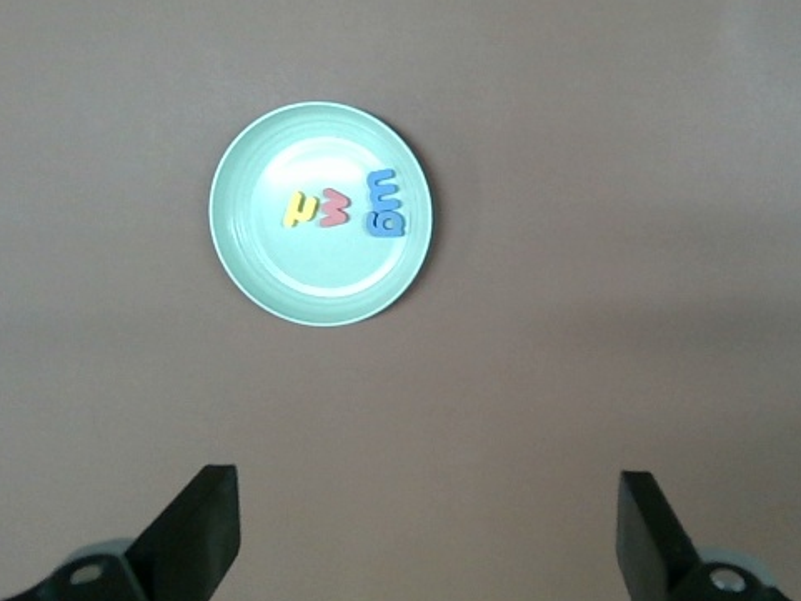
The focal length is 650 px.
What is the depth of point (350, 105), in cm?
58.3
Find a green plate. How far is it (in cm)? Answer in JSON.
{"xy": [322, 197], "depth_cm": 59.0}
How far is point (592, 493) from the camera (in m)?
0.63
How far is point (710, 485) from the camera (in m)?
0.62
